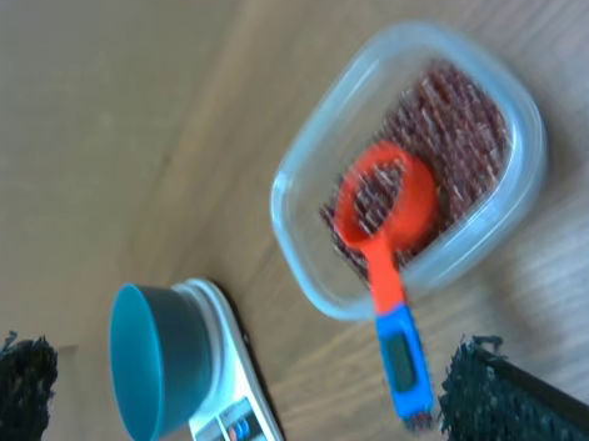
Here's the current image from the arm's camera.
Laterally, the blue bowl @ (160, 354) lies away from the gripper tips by 3.5 inches to the left.
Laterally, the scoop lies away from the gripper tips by 3.2 inches to the right.
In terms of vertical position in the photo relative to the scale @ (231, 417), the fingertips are further up.
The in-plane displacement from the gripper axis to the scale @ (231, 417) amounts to 1.0 inches to the left and 11.7 inches down.
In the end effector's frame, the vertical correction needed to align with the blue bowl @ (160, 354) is 7.9 inches down.
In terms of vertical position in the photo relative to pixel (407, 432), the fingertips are further up.
